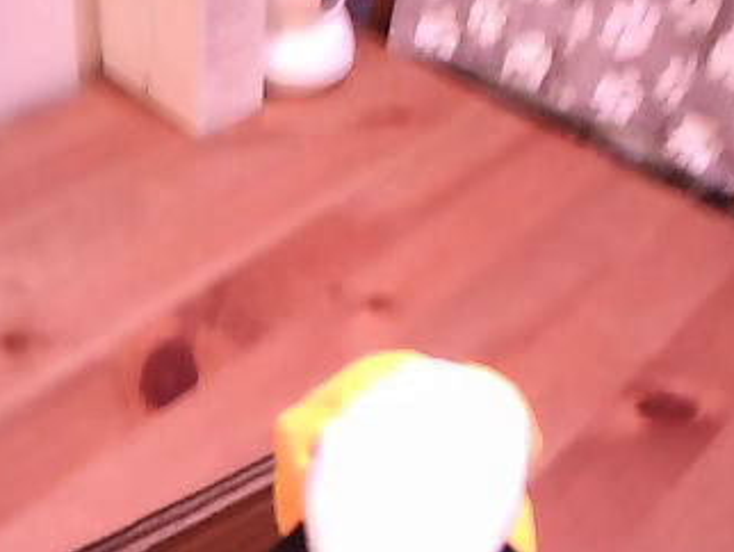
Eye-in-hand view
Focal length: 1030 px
> Report the depth value at the spot at pixel 723,459.
A. 0.465m
B. 1.542m
C. 0.846m
A
> What distance separates the spot at pixel 445,249 from the camera?
A. 0.343m
B. 0.554m
C. 0.213m
B
> Which sits closer to the camera, the spot at pixel 589,356 or the footbag at 409,498, in this frame?
A. the footbag at 409,498
B. the spot at pixel 589,356
A
> Who's farther from the camera here, the spot at pixel 555,455 or the spot at pixel 324,199?
A. the spot at pixel 324,199
B. the spot at pixel 555,455
A
